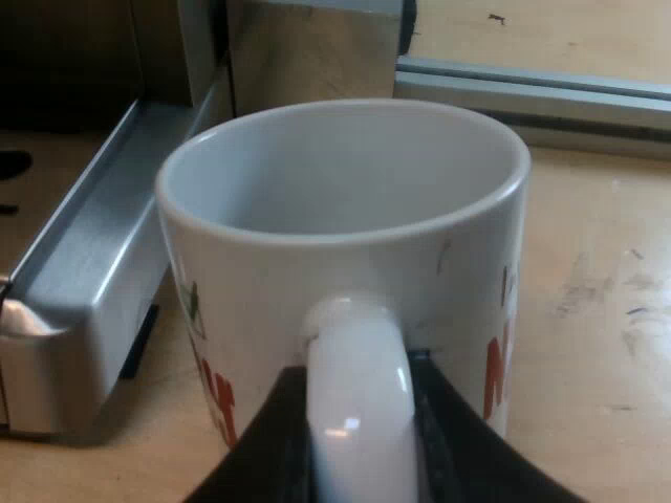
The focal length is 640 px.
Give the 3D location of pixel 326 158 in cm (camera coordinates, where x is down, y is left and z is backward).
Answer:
(-2.9, 0.5, -17.9)

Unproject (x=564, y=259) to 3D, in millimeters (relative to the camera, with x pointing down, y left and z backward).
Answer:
(-2, -100, -294)

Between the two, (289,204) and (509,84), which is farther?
(509,84)

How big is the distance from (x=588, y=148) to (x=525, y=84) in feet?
0.16

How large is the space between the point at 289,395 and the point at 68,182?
0.16 metres

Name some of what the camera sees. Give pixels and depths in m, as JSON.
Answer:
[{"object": "mug", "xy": [346, 199], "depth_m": 0.186}, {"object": "metal rail", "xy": [535, 89], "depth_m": 0.342}]

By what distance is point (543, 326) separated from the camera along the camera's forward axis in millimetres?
263

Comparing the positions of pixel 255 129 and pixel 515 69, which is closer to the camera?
pixel 255 129

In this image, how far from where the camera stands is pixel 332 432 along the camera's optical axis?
0.09 m

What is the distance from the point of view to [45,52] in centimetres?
26.1

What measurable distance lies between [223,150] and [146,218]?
69 millimetres

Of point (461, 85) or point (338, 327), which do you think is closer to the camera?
point (338, 327)

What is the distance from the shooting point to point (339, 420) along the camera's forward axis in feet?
0.30

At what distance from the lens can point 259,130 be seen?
169 mm

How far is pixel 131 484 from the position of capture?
204 mm

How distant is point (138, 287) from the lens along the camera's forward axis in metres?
0.22

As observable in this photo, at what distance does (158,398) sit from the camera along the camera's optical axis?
0.746 feet

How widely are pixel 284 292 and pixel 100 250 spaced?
10.6 cm
